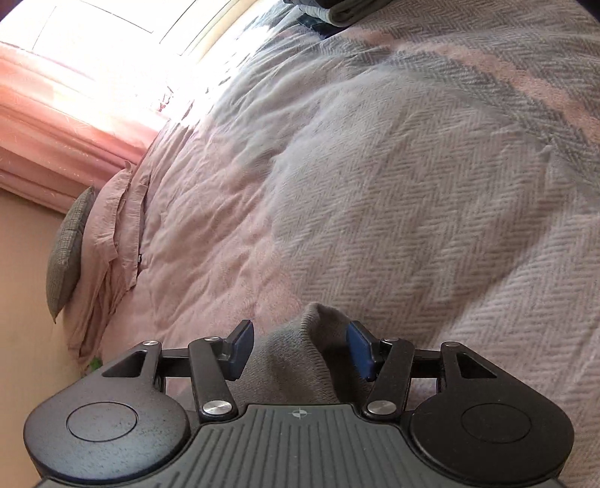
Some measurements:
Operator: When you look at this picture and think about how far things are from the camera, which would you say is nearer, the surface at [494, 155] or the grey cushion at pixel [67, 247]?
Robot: The surface at [494, 155].
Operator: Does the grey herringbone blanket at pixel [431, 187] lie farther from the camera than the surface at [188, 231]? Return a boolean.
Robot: False
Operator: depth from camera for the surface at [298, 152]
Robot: 29.3 cm.
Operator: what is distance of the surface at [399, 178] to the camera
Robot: 18.7 cm.
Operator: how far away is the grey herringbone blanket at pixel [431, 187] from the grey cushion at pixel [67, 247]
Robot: 98.6 cm.
